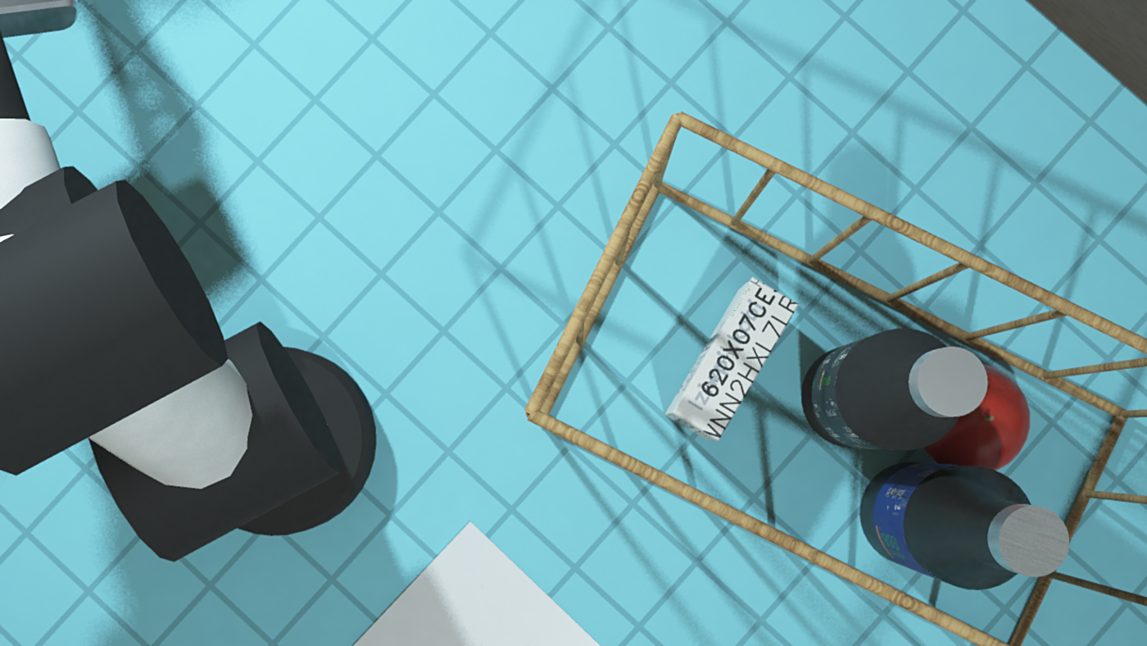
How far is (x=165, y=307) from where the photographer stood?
52.7cm

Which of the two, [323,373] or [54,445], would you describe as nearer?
[54,445]

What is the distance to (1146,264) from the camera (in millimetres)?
867

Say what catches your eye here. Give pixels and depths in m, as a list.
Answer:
- box (732,360): 0.791 m

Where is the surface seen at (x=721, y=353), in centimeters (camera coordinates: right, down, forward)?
(8.0, 1.7, 79.1)

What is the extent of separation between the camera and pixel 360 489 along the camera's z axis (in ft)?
2.784

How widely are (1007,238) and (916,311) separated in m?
0.071

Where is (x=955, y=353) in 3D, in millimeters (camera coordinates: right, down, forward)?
(164, 13, 631)

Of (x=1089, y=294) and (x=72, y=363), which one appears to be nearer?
(x=72, y=363)

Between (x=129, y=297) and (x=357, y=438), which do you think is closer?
(x=129, y=297)

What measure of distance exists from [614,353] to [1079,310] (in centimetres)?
28.3

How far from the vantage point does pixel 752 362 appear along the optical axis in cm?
79.0

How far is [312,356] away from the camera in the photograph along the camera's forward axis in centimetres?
83.1

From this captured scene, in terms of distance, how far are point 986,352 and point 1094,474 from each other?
93 millimetres

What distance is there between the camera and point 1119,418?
2.796ft

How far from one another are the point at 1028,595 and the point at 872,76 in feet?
1.040

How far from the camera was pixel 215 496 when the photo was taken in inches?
26.03

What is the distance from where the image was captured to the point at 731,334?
79.2cm
